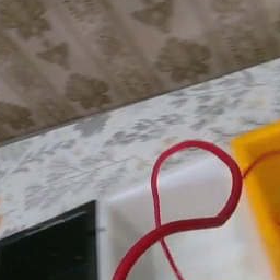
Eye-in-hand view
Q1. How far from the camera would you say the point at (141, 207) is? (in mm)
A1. 367 mm

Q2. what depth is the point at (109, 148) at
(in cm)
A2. 52.7 cm

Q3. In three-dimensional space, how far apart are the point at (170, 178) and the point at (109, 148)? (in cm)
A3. 16.1 cm

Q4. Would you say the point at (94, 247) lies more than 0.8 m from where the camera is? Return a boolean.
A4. False

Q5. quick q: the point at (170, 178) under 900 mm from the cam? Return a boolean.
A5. True

